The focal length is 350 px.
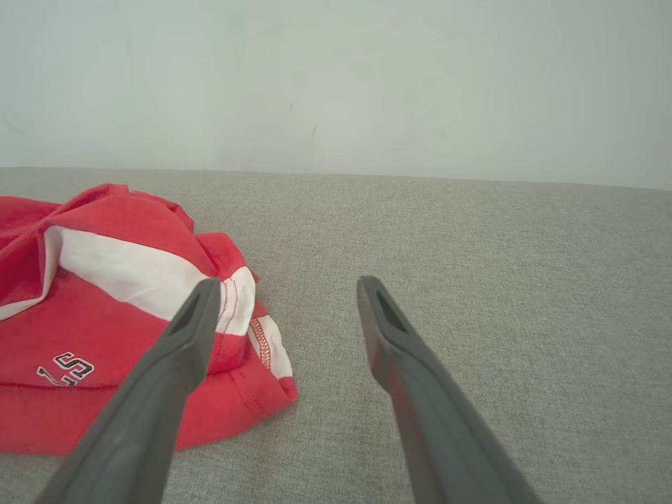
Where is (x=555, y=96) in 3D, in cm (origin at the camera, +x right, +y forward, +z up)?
(27.7, 47.4, 19.7)

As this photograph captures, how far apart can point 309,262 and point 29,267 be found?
0.19m

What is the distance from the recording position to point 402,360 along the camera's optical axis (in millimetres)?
82

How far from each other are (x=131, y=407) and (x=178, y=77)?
58.3 cm

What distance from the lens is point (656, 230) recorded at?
31.4 centimetres

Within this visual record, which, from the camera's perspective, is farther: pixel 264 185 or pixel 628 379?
pixel 264 185

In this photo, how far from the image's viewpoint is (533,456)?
16.5 centimetres

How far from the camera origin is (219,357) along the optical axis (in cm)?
17.1

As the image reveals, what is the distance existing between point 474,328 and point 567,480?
0.289ft

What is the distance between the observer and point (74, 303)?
196 mm

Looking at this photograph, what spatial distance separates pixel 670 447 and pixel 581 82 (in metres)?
0.44

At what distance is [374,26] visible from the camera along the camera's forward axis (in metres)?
0.46

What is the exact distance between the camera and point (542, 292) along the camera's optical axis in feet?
0.81

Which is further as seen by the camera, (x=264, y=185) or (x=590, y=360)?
(x=264, y=185)

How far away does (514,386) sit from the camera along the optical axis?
0.19m

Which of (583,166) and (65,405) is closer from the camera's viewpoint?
(65,405)

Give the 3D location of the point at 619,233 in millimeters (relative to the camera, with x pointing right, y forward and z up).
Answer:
(236, 307, 15)
